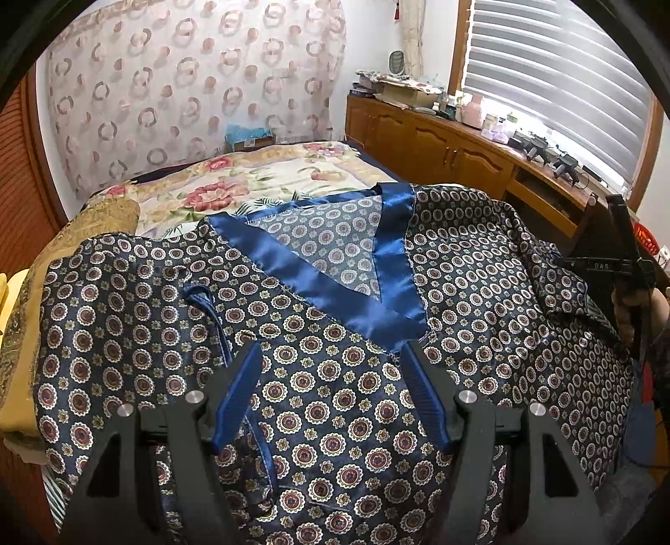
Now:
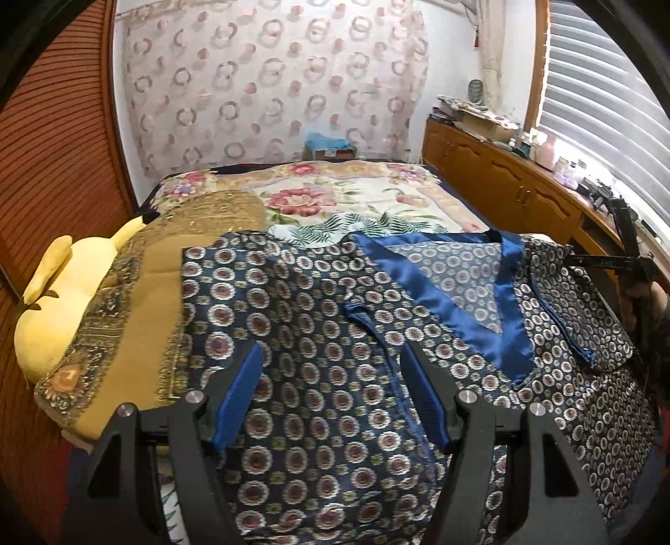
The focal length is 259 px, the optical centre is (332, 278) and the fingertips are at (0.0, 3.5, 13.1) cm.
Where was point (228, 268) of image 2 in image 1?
[76, 271]
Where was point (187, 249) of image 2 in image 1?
[52, 261]
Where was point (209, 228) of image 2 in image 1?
[80, 239]
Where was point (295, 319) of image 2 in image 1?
[128, 308]
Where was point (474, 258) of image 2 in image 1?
[342, 214]
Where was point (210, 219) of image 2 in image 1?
[83, 230]
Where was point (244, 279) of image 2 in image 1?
[84, 278]
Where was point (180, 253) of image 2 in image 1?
[48, 266]
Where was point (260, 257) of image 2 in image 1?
[102, 256]
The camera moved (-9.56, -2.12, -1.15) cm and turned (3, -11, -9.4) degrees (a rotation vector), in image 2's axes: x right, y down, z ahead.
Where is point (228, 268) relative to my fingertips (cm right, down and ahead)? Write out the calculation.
Match in image 1: (76, 271)
Lens distortion: too large to triangulate
Estimated depth ≈ 17.1 cm
Right of the camera ≈ -7.3 cm
Down from the camera ≈ -0.7 cm
From the fingertips = (right, down, depth) − fingertips = (-7.3, -0.7, 17.1) − (0.0, 3.5, 13.1) = (-7.3, -4.2, 4.0) cm
Between the fingers? no
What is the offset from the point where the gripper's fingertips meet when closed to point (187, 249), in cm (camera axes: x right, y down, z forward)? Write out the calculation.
Match in image 1: (52, 261)
Lens distortion: too large to triangulate
Estimated depth ≈ 16.9 cm
Right of the camera ≈ -10.7 cm
Down from the camera ≈ -2.1 cm
From the fingertips = (right, down, depth) − fingertips = (-10.7, -2.1, 16.9) − (0.0, 3.5, 13.1) = (-10.7, -5.6, 3.8) cm
Between the fingers? no
